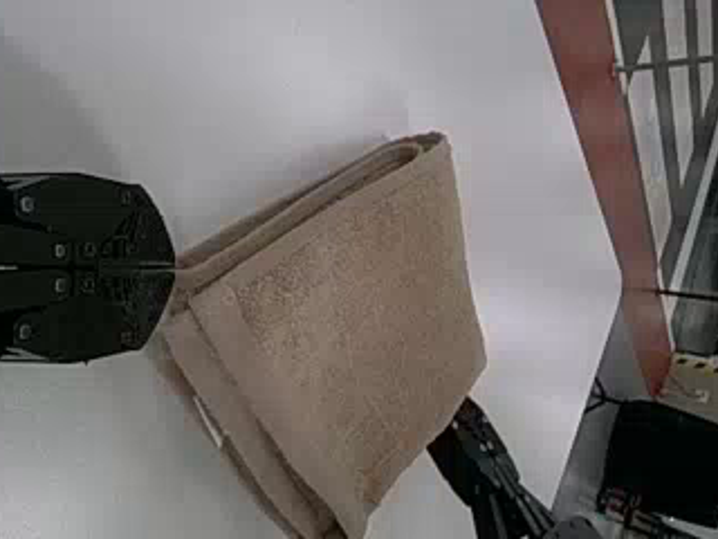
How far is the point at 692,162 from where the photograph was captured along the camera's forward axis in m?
5.23

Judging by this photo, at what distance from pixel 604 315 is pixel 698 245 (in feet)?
22.45

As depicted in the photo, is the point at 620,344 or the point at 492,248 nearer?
the point at 492,248

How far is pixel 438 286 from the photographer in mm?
311

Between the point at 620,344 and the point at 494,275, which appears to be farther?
the point at 620,344

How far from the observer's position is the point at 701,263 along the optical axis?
22.097 ft

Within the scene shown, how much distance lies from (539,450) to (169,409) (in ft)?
1.78

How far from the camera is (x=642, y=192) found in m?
4.01

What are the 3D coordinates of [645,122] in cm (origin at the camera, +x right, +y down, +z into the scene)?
(215.8, -111.3, 374.5)

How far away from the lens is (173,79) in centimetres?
20.5

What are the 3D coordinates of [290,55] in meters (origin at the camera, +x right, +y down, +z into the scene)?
(-0.036, -0.111, 0.248)

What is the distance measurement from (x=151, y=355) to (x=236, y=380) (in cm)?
4.3

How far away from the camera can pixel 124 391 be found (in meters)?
0.21

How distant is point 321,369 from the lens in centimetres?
24.5

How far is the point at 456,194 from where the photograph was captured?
1.037 ft

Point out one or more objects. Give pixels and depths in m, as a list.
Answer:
- towel (355,304): 0.257 m

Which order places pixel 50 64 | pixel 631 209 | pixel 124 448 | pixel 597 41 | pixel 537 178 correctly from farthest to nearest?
pixel 631 209, pixel 597 41, pixel 537 178, pixel 124 448, pixel 50 64

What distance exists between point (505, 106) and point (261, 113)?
0.871ft
